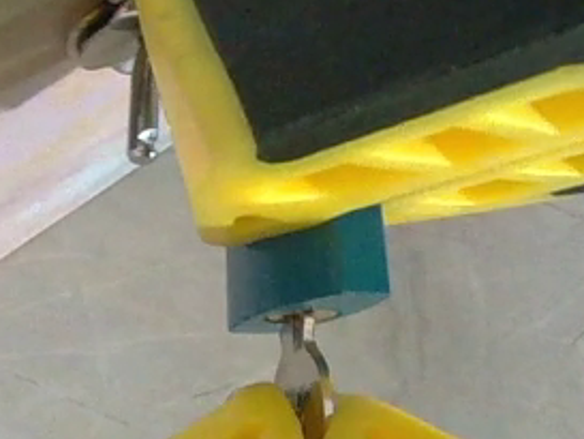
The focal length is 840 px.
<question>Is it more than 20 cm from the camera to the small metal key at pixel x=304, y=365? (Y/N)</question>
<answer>N</answer>
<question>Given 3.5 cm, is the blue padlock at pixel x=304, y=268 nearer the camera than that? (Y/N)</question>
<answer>N</answer>
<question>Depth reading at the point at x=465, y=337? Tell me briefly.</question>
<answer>I'd estimate 16.5 cm.</answer>
